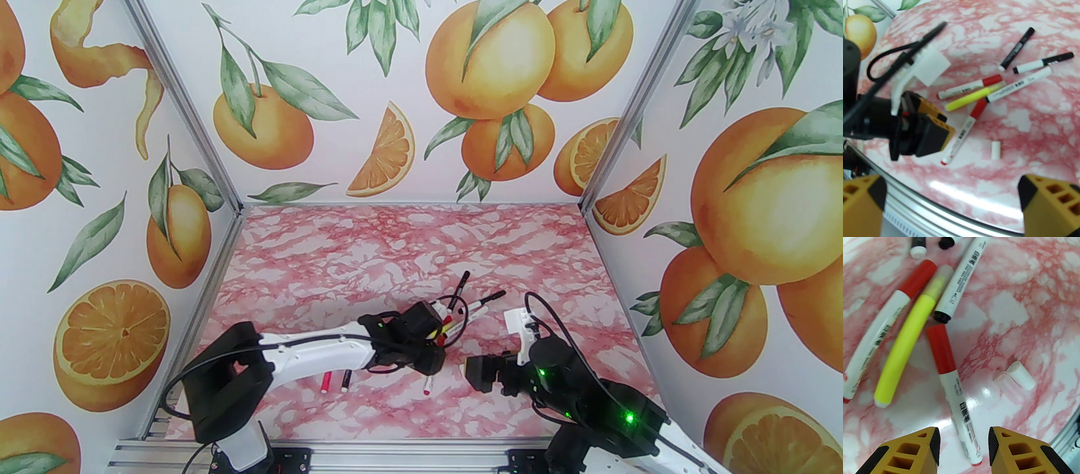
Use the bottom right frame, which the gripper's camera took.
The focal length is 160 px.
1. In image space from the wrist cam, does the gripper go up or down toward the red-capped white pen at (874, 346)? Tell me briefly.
Shift up.
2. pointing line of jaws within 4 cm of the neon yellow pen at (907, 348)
No
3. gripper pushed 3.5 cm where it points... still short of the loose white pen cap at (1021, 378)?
Yes
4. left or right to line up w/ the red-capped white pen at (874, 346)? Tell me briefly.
Pretty sure it's left.
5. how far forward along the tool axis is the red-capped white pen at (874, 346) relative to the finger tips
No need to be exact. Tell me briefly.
4 cm along the approach axis.
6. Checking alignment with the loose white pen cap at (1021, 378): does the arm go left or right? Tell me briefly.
right
